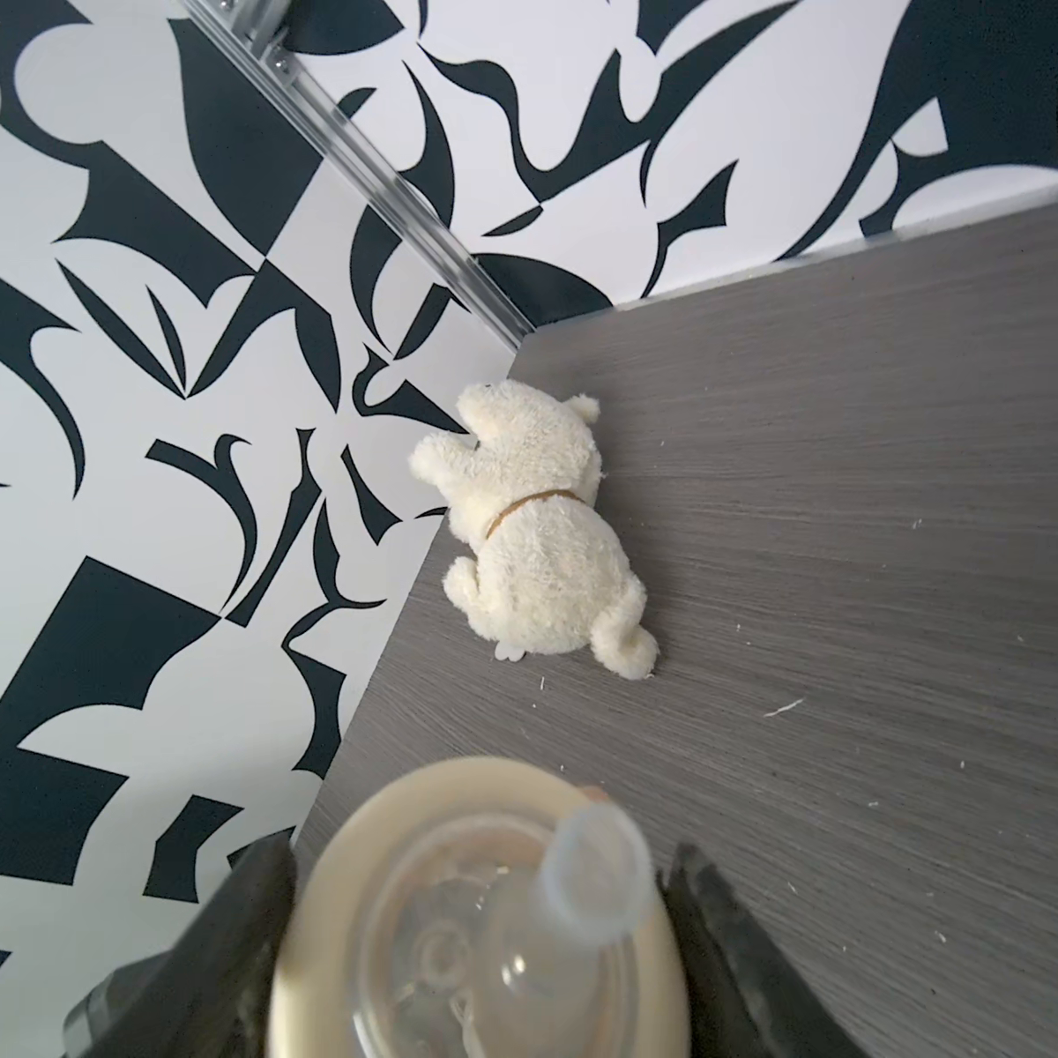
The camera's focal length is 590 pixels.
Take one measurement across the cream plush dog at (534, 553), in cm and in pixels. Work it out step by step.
Real span: about 22.6 cm
Endpoints: (491, 385), (559, 652)
Span in pixels = sqrt((559 - 491)^2 + (652 - 385)^2) = 276 px
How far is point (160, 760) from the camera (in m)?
0.600
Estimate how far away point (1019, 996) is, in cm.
23.2
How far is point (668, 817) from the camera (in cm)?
36.0
